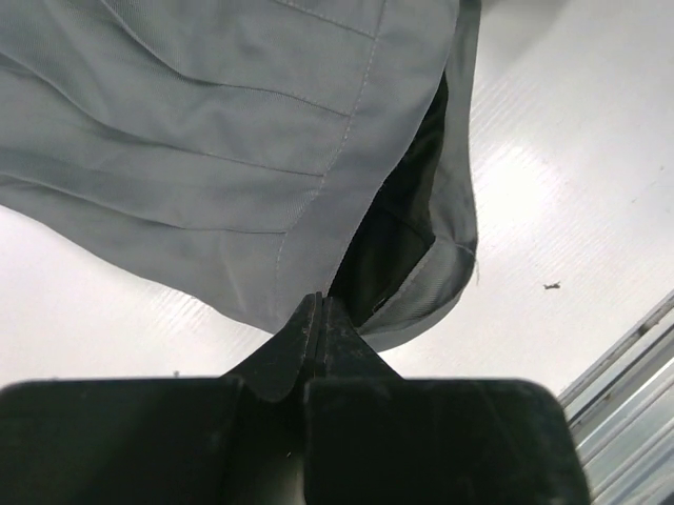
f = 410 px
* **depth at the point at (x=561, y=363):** 315 mm
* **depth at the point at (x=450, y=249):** 291 mm
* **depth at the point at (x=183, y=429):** 31 mm
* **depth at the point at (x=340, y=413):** 32 mm
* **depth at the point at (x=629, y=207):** 299 mm
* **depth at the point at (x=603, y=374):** 318 mm
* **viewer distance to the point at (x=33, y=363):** 296 mm
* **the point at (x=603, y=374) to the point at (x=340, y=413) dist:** 361 mm
